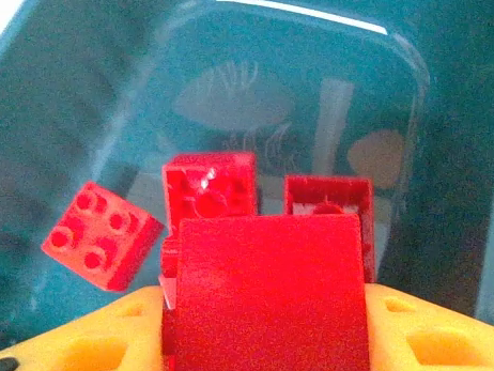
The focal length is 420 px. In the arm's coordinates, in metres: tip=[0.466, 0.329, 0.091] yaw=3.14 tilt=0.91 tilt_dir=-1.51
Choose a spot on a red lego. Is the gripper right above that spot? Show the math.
Red lego: pixel (268, 298)
Spot straight below the gripper: (263, 314)
Offset right in the picture ~ 0.002 m
Offset up in the picture ~ 0.002 m
Picture right, in the arm's axes = (cos(yaw), sin(yaw)) = (cos(3.14), sin(3.14)) = (-1.000, 0.002)
Picture up, in the arm's axes = (-sin(yaw), cos(yaw)) = (-0.002, -1.000)
Move = offset right * picture right + offset up * picture up = 0.002 * (-1.000, 0.002) + 0.002 * (-0.002, -1.000) = (-0.002, -0.002) m
Goal = tip + move = (0.466, 0.329) + (-0.002, -0.002) = (0.464, 0.327) m
Distance to move = sqrt((-0.002)**2 + (-0.002)**2) = 0.003 m
Lined up (within 0.02 m)? 0.003 < 0.02, so yes
